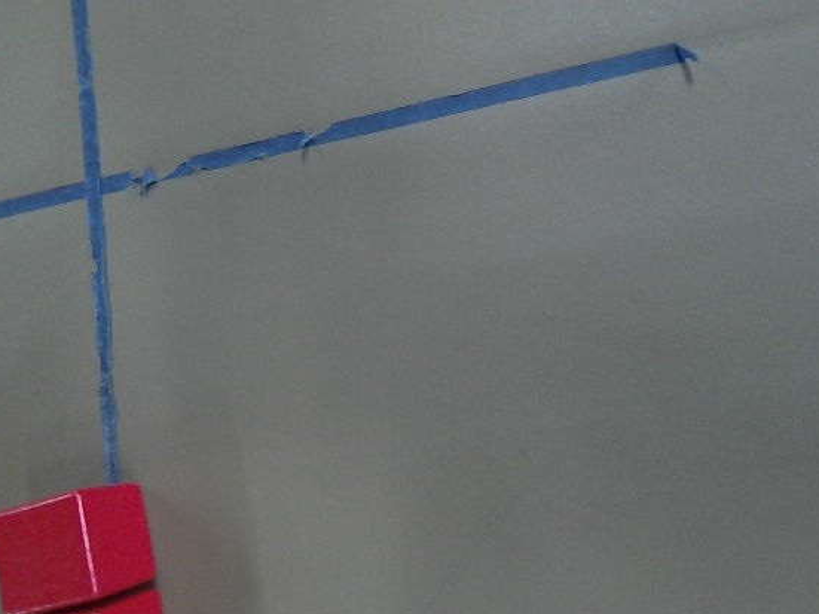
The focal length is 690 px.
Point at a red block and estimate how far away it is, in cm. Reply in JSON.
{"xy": [72, 549], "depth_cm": 30.9}
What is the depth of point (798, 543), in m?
0.288
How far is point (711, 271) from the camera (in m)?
0.307
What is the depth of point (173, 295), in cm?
36.7
